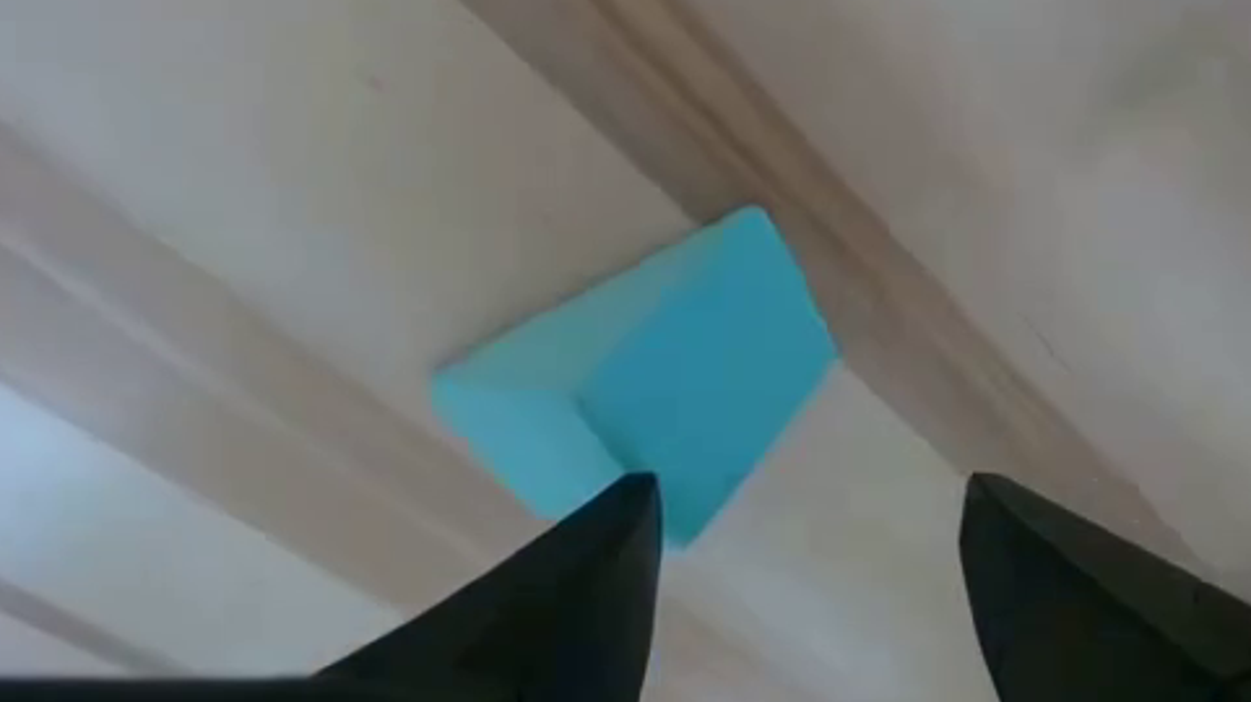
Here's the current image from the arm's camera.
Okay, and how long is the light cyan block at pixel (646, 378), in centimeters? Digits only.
5
